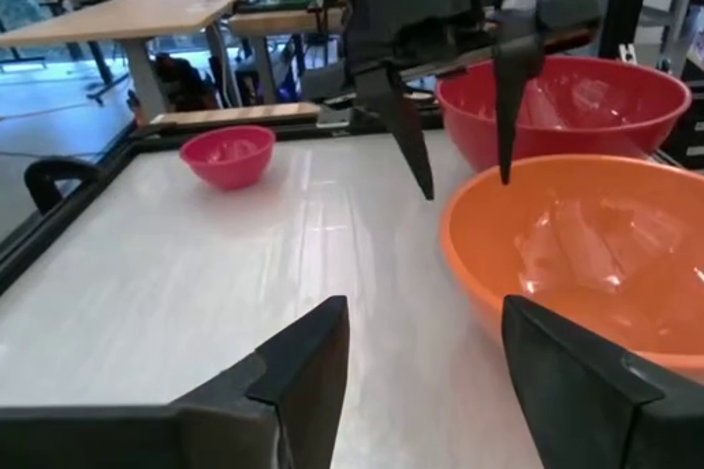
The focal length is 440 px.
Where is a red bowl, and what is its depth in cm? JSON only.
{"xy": [230, 163], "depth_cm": 51.0}
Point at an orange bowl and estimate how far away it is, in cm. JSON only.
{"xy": [658, 256], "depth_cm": 33.5}
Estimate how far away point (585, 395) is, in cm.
7.0
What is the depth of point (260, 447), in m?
0.053
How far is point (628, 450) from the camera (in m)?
0.060
